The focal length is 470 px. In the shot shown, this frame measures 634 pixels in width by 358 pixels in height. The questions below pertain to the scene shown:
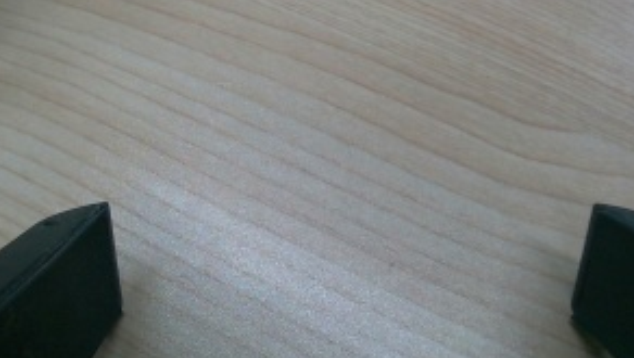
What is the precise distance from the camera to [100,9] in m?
0.137

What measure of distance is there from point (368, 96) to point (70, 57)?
0.083 meters

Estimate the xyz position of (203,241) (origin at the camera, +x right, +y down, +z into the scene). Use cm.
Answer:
(-2.6, 1.4, 10.7)

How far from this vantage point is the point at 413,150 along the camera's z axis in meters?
0.118

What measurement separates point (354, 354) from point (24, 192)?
0.086 meters

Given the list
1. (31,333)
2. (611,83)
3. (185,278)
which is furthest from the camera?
(611,83)

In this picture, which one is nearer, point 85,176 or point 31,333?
point 31,333

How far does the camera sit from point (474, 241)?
10.8 centimetres

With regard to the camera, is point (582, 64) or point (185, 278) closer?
point (185, 278)

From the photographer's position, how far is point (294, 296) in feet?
0.334

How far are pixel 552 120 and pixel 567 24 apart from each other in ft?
0.112

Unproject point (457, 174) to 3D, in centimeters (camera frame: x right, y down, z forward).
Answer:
(3.4, -0.1, 11.5)

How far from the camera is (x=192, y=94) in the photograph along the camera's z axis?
12.4 cm

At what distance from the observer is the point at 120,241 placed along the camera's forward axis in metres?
0.107

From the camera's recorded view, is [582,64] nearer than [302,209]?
No

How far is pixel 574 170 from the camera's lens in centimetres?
11.7

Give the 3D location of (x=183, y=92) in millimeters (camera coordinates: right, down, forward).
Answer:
(-35, -23, 125)

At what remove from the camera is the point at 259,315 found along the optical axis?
0.100 metres

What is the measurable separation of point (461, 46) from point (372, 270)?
0.227ft

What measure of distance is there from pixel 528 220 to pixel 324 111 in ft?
0.183

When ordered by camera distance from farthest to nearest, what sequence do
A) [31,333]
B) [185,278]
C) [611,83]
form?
1. [611,83]
2. [185,278]
3. [31,333]

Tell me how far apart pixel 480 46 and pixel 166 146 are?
90 millimetres

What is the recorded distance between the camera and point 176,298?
0.101m
